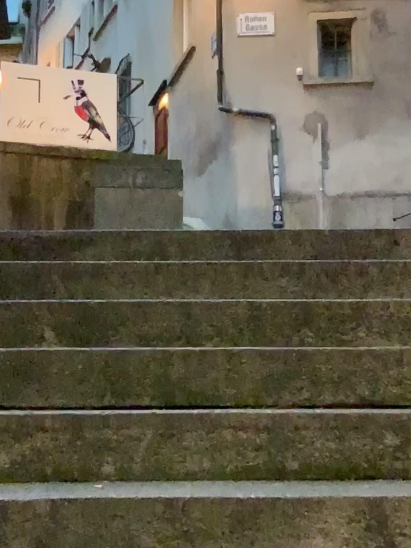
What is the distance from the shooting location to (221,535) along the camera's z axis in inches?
71.5

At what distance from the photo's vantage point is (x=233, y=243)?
12.0 feet

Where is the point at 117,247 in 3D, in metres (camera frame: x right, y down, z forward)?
(-0.34, -0.11, 3.60)

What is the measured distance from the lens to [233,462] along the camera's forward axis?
6.80 feet

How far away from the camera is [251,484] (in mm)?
1961

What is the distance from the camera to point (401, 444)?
212 cm

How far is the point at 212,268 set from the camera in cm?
335

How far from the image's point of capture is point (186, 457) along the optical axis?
209cm

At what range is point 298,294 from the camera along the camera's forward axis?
3.07m

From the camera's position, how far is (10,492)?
1.89 meters

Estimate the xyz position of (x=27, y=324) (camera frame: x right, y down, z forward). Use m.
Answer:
(-0.56, 0.16, 2.87)

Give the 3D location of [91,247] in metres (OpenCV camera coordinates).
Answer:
(-0.44, -0.10, 3.60)
